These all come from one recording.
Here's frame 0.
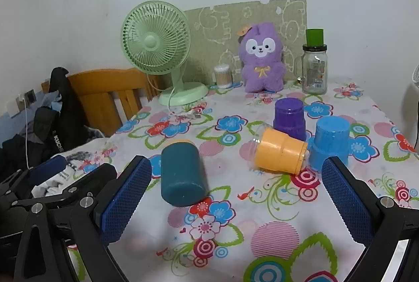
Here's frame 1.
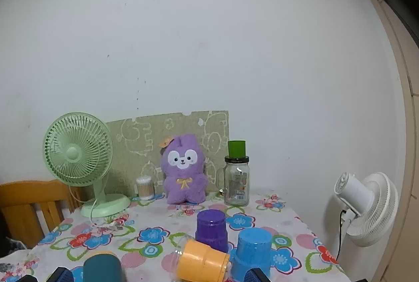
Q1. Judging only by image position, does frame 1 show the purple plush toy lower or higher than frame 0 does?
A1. Lower.

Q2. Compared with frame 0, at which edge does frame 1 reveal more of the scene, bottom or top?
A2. Top.

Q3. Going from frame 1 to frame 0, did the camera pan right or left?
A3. Left.

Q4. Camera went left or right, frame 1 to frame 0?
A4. Left.

